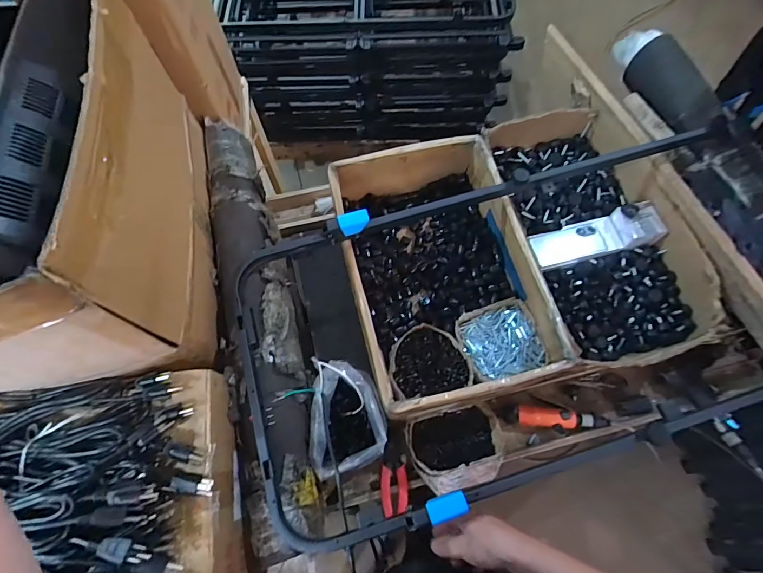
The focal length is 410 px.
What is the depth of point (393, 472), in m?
0.799
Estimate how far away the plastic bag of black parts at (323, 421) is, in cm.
74.0
